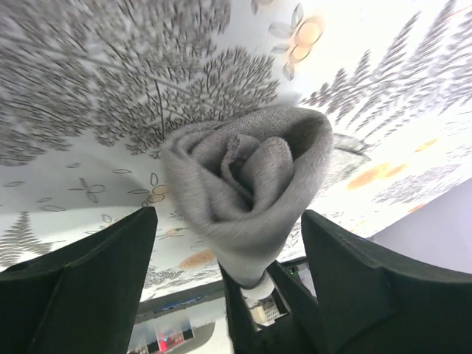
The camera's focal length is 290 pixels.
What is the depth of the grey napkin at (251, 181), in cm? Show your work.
Real span ≈ 6.3 cm
Edges: (172, 133), (302, 212)
Span in the image = √((302 − 172)² + (212 − 133)²) = 152 px
Distance from the camera = focal length × real span ÷ span in the image = 290 × 6.3 ÷ 152 = 12.0 cm
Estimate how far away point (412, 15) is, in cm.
11.1
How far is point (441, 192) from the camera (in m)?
0.512
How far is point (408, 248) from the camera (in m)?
0.621
